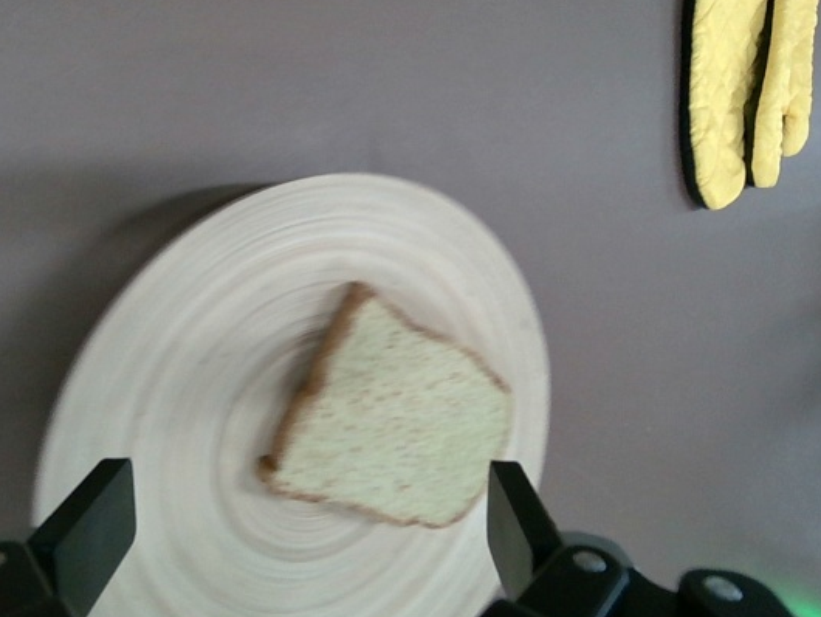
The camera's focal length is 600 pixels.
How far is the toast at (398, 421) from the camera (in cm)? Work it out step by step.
Physical size ≈ 10.6 cm
Edge pixels: (355, 507), (441, 337)
Size in the image = √((441 - 355)² + (507 - 337)²) = 191 px
Depth = focal length × physical size / size in the image = 600 × 10.6 / 191 = 33.3 cm
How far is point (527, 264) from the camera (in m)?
0.443
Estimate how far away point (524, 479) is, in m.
0.137
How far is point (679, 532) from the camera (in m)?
0.608
